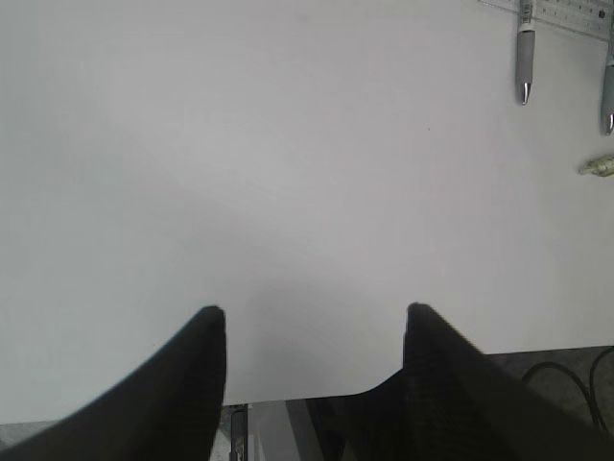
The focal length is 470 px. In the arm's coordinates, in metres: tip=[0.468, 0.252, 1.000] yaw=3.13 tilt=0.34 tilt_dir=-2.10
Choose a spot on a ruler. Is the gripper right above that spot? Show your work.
Ruler: at (587, 18)
Spot straight below the gripper: (257, 233)
Offset right in the image ≈ 0.262 m
Offset up in the image ≈ 0.170 m
Image right, in the arm's axes = (cos(yaw), sin(yaw)) = (cos(3.13), sin(3.13)) = (-1.000, 0.012)
Image up, in the arm's axes = (-sin(yaw), cos(yaw)) = (-0.012, -1.000)
Move = offset right × image right + offset up × image up = 0.262 × (-1.000, 0.012) + 0.170 × (-0.012, -1.000) = (-0.264, -0.167) m
New position = tip + move = (0.468, 0.252) + (-0.264, -0.167) = (0.204, 0.085) m
Distance to move = √((-0.264)² + (-0.167)²) = 0.312 m
Lined up (within 0.02 m)? 0.312 ≥ 0.02, so no
